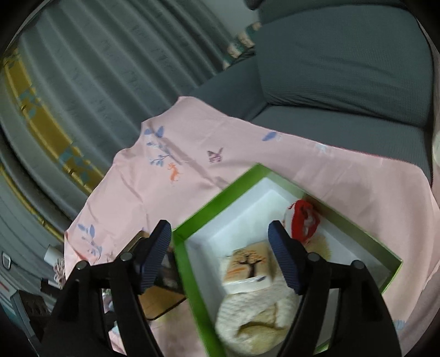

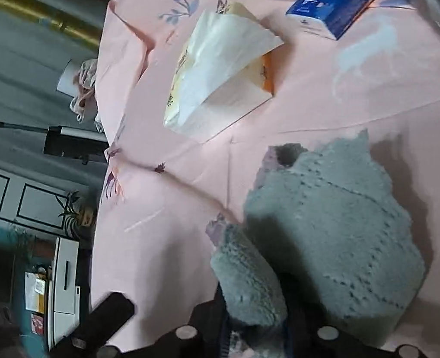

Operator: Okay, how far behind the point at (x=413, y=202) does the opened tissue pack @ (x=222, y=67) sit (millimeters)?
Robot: 77 mm
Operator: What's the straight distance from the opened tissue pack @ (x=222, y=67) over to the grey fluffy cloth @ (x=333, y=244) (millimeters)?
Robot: 137 mm
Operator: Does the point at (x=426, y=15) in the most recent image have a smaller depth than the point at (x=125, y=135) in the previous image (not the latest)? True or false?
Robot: True
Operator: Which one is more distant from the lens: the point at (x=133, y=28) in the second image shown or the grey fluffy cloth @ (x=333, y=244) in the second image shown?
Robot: The point at (x=133, y=28) in the second image shown
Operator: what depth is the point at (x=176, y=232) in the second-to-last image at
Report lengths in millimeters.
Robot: 286 mm
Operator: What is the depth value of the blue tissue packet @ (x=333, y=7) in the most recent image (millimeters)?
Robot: 147 mm
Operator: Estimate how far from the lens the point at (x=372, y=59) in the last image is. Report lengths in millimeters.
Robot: 136 mm
